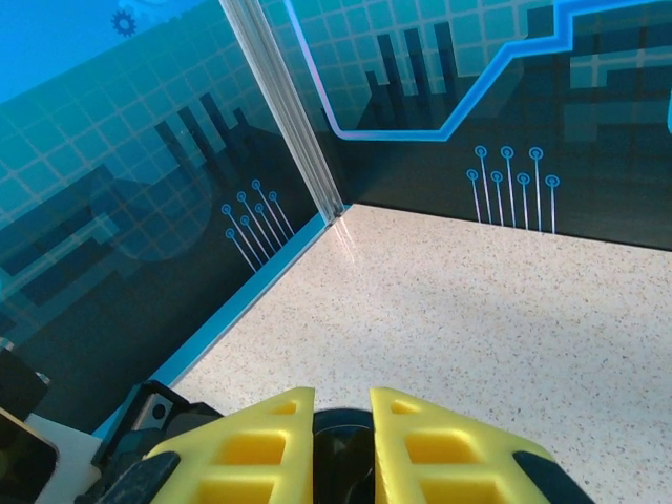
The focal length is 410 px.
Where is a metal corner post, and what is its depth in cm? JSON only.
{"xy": [246, 16], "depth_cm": 63.6}
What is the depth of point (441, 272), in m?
0.595
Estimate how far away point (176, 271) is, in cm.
66.3
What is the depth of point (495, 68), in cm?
48.0
